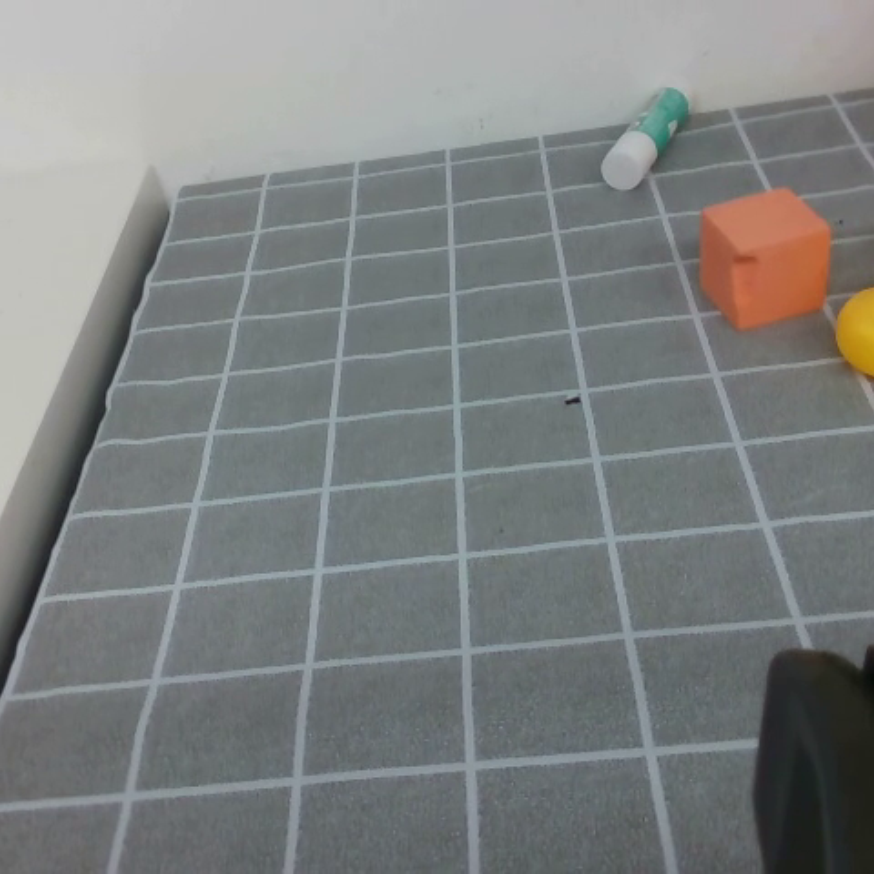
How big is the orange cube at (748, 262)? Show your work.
Actual span: about 5.6 cm
Opposite edges: (700, 274), (829, 242)
Span in pixels = sqrt((829 - 700)^2 + (274 - 242)^2) = 133 px
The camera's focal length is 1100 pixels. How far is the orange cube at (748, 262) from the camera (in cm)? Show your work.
Depth = focal length * actual span / span in pixels = 1100 * 5.6 / 133 = 46.3 cm
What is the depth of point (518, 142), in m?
0.63
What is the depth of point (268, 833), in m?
0.32
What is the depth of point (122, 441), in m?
0.47
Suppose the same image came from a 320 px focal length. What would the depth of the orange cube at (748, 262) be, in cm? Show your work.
Depth = focal length * actual span / span in pixels = 320 * 5.6 / 133 = 13.5 cm
